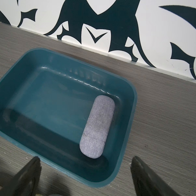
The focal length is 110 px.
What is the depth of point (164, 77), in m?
0.392
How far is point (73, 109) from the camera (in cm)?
32.9
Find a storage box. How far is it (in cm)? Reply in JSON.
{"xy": [56, 110], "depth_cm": 32.8}
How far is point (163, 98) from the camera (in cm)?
35.9
